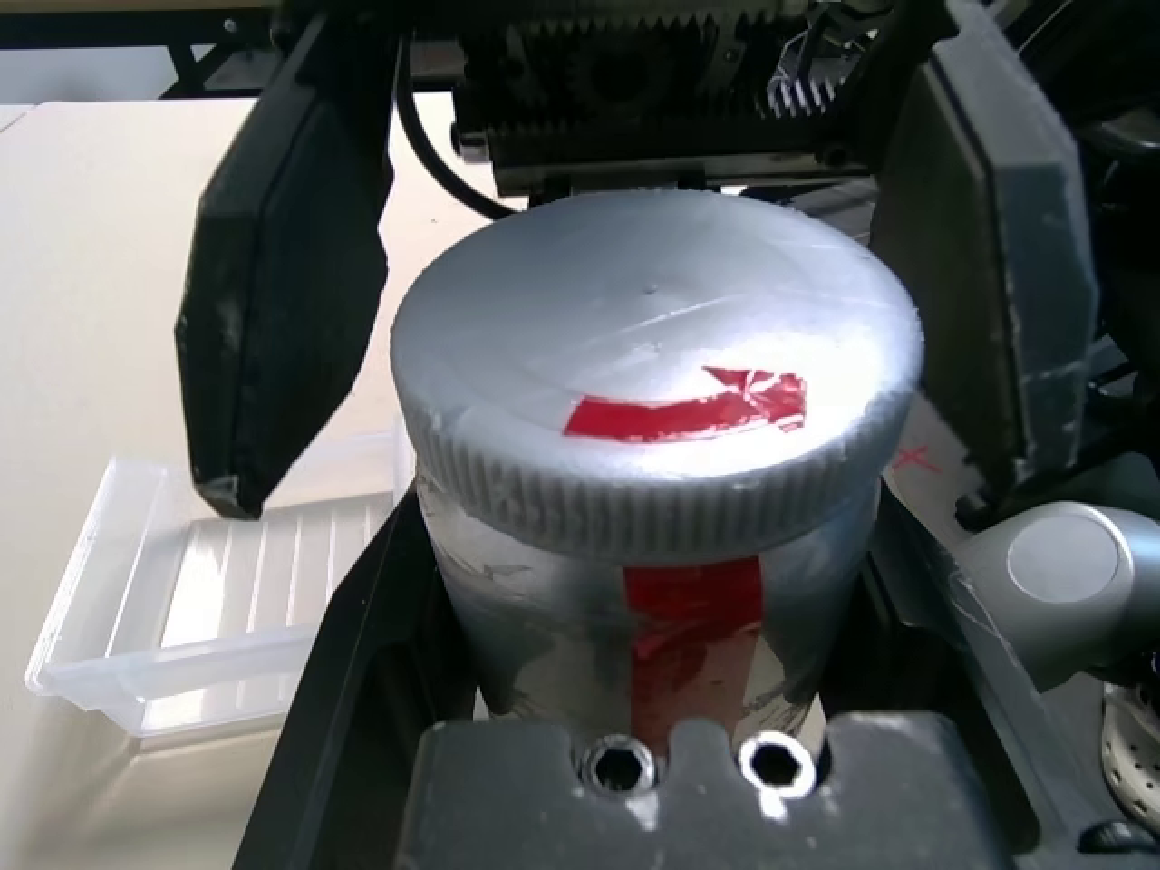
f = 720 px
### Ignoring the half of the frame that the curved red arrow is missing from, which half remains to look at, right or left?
right

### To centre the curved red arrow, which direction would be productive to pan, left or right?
right

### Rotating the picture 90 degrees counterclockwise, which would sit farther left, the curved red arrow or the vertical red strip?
the curved red arrow

